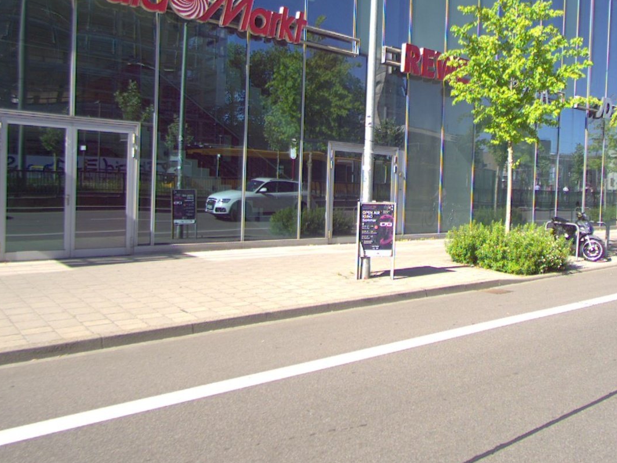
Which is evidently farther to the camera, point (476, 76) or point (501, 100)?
point (476, 76)

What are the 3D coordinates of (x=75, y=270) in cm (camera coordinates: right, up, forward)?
(-358, -57, 914)

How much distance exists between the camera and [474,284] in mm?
9802

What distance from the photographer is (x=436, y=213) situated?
1641 centimetres

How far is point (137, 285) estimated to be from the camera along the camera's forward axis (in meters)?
8.24

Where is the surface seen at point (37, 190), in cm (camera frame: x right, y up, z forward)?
(-1270, 187, 2780)

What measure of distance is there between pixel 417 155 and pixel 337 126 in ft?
8.73

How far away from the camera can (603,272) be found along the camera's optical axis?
11.7 m

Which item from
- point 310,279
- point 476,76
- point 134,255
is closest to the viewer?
point 310,279

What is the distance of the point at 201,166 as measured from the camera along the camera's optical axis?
40.4 feet

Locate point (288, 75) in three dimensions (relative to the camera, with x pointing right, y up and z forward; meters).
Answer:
(-0.60, 4.62, 17.58)

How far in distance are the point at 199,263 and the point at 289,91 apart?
842 cm

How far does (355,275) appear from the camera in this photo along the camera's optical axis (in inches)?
381

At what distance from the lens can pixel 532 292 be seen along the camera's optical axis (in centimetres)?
939

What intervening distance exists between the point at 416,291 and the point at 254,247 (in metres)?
4.69

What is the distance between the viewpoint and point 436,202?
53.8 ft

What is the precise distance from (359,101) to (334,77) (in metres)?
1.23

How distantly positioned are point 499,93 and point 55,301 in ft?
28.0

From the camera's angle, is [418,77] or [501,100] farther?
[418,77]

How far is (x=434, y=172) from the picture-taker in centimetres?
1621

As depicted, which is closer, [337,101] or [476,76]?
[476,76]

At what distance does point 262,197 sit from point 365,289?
48.3 ft

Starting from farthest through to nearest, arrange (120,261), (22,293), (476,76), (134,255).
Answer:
(476,76) > (134,255) > (120,261) > (22,293)
